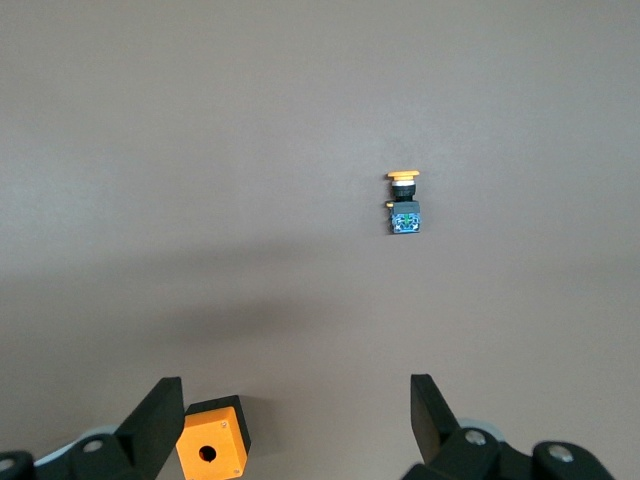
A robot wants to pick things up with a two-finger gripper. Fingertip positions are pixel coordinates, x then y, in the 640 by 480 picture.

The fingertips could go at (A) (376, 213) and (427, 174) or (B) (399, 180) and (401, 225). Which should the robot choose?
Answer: A

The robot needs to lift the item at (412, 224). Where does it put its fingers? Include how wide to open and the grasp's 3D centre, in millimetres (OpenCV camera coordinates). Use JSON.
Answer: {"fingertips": [[377, 205], [423, 200]], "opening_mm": 58, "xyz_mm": [99, -49, 491]}

